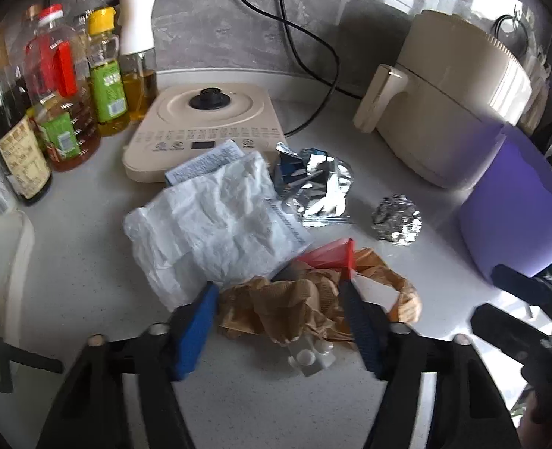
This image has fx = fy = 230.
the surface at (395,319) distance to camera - 12.0 cm
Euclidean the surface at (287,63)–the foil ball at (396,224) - 31.9 cm
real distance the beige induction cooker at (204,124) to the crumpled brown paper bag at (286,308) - 21.7 cm
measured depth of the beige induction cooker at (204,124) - 23.3 cm
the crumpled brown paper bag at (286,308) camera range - 10.5 cm
